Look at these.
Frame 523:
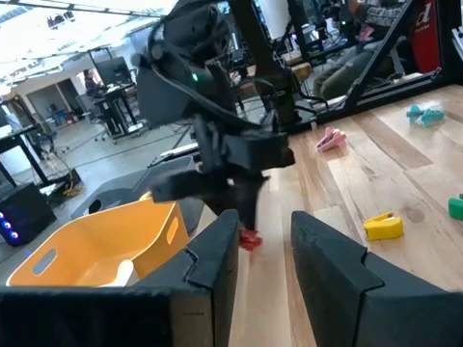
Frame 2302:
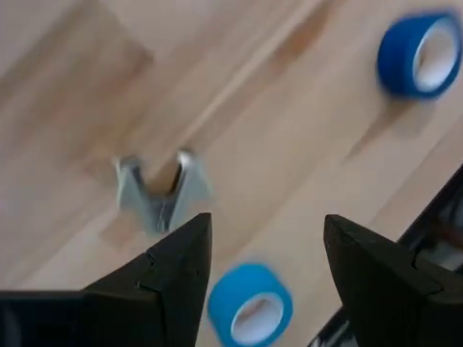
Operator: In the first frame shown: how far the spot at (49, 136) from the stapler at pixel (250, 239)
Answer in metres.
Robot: 4.843 meters.
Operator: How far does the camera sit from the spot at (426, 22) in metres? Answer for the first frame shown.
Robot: 0.686 meters.
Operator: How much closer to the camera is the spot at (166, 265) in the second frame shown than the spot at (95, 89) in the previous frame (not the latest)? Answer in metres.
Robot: 4.809 meters.
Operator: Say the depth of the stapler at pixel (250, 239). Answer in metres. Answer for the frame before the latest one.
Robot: 0.388 meters.
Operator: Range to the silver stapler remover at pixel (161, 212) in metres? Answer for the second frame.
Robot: 0.183 meters.
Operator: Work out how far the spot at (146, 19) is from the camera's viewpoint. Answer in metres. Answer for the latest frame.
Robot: 0.163 meters.
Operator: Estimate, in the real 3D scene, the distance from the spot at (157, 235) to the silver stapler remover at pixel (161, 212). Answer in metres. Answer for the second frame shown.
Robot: 0.027 meters.
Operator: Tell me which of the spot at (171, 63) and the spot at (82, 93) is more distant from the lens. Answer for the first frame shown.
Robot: The spot at (82, 93).
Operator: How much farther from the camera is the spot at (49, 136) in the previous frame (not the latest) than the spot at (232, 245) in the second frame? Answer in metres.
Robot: 4.203 meters.
